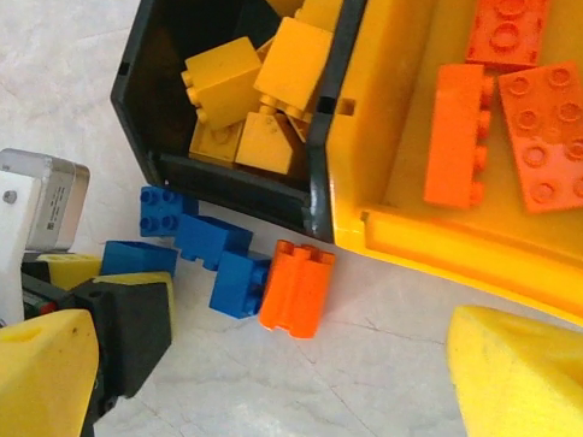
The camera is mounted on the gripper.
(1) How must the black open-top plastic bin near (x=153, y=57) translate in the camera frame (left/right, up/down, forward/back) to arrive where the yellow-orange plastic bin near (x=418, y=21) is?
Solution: 13.2 cm to the right, 1.2 cm up, 2.7 cm back
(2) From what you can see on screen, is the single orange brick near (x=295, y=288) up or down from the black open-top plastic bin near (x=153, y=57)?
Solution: down
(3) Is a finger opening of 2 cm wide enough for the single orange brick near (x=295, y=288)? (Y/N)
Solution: N
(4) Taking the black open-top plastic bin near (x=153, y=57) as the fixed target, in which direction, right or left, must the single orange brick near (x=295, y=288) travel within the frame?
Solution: left
